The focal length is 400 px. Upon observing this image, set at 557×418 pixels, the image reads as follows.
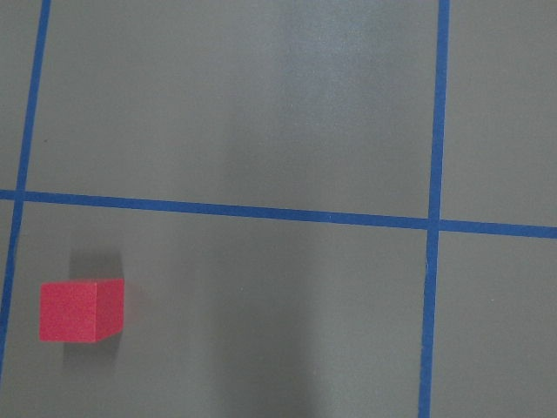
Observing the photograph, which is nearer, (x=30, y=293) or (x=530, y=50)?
(x=530, y=50)

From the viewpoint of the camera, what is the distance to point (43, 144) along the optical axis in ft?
1.331

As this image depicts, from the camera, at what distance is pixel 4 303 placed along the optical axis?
396mm

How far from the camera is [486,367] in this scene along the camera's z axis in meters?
0.353

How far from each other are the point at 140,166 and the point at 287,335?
0.215m

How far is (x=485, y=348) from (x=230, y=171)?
0.281 metres

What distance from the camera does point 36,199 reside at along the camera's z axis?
402 millimetres

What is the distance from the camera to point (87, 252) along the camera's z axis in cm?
39.3

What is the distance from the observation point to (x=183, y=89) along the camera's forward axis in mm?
397

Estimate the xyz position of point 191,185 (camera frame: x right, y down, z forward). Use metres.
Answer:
(-0.084, -0.022, 0.389)

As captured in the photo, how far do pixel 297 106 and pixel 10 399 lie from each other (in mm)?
397

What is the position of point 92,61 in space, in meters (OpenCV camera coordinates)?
(-0.189, -0.149, 0.408)

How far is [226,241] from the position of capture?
0.382 m

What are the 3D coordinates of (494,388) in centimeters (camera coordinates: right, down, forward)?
(19.0, 15.9, 35.1)

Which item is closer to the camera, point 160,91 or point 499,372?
point 499,372

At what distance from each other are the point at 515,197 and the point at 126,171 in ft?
1.201

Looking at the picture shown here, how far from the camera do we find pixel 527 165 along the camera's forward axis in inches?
14.27

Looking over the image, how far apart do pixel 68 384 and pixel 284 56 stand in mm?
379

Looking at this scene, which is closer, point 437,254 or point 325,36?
point 437,254

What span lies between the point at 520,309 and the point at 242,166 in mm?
282

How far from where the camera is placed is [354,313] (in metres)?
0.366
